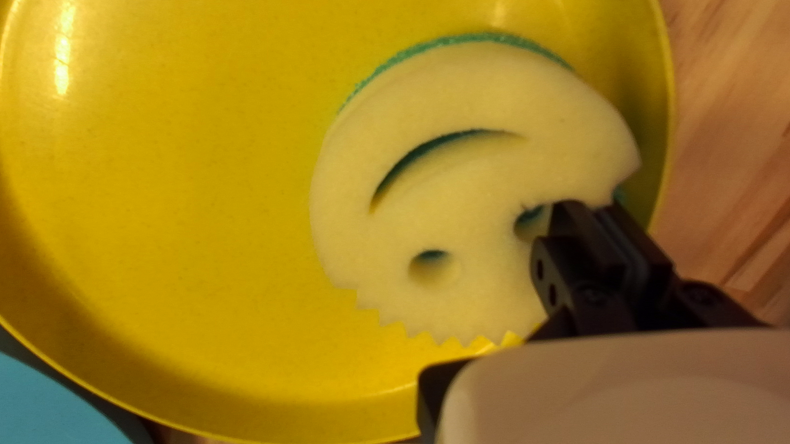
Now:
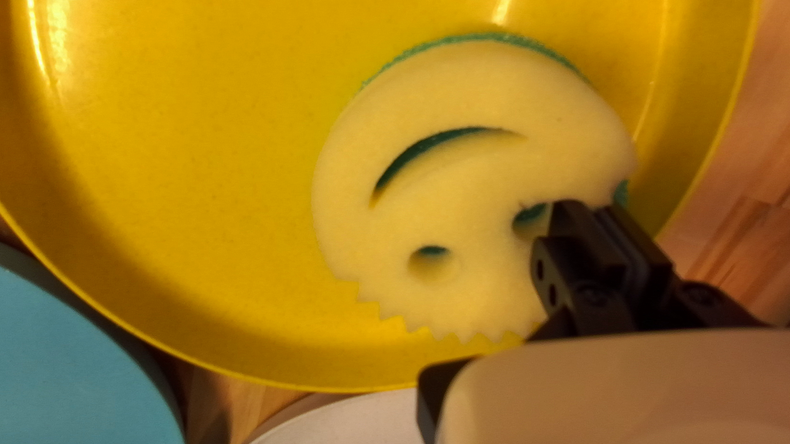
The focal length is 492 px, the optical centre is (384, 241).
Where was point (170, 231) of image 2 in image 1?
[141, 305]
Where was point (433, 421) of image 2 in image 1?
on the gripper
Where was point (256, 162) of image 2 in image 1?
[219, 247]
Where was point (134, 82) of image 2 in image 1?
[101, 180]
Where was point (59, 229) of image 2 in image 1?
[37, 310]
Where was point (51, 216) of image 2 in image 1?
[28, 299]
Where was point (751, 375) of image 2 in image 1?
on the gripper
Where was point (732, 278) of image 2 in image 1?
hidden
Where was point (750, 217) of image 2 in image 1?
hidden
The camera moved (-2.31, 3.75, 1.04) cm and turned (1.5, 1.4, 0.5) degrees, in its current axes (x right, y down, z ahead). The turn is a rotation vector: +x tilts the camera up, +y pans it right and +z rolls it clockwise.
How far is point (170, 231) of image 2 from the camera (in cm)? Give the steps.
Match in image 1: (141, 305)
Lens distortion: small
Corrected for the turn = (141, 305) rotated by (-1.5, -1.4, -0.5) degrees = (126, 321)
Disparity in y = 321 − 231 = 90 px
Pixels from centre = 321 − 241 = 80 px
Depth = (focal length × move down − pixels from centre × move ahead) ÷ disparity = (492 × 3.75 − 80 × 1.04) ÷ 90 = (1845 − 83.2) ÷ 90 = 1761.8 ÷ 90 = 19.6 cm
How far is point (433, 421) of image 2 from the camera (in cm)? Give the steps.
Match in image 1: it moves with the camera, so can't triangulate
Depth ≈ 9.0 cm
